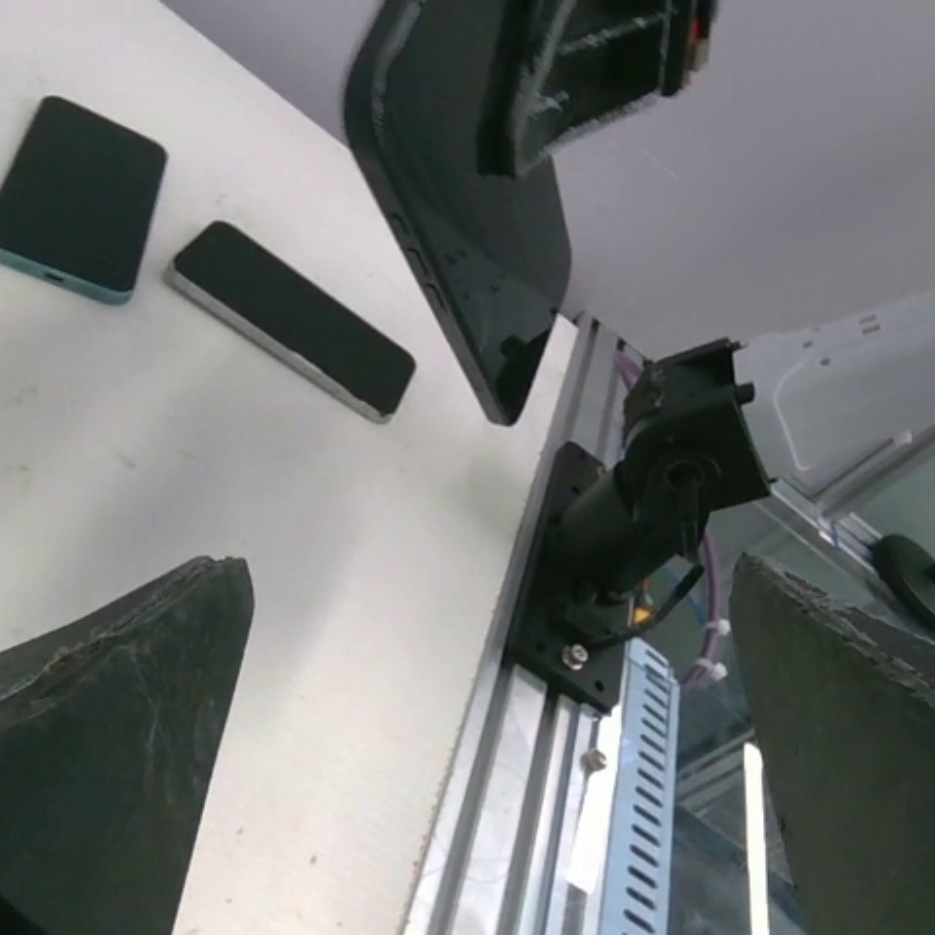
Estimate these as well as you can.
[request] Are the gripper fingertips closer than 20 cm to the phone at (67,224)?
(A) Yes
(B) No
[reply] B
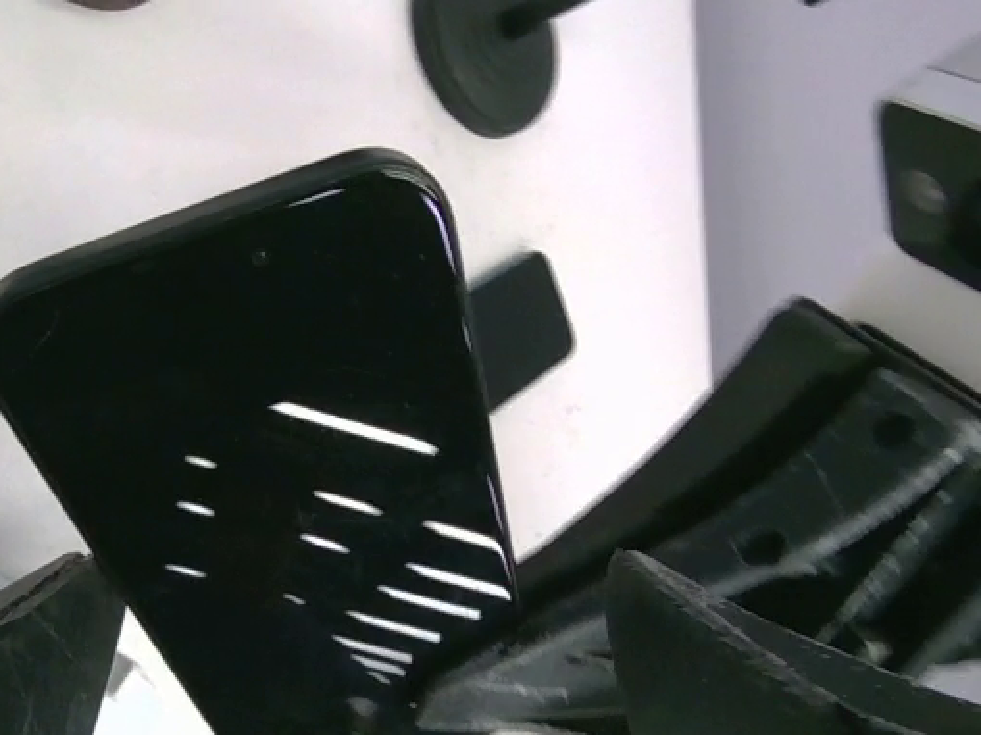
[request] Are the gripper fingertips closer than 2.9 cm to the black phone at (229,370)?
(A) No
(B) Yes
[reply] A
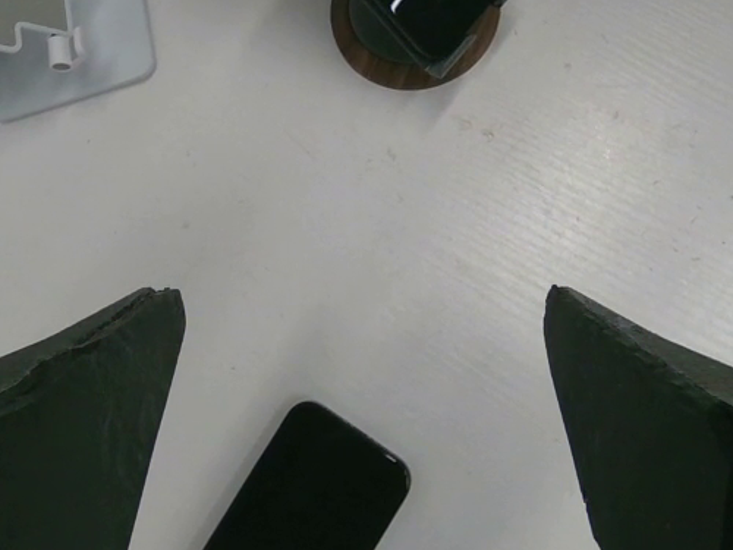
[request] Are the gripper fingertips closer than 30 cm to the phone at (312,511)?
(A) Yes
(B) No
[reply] A
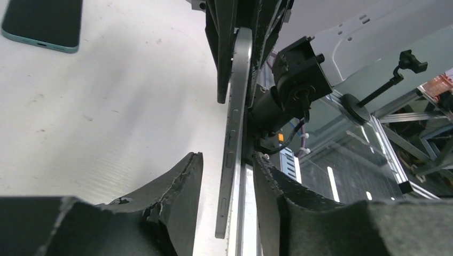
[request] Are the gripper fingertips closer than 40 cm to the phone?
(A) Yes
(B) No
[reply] A
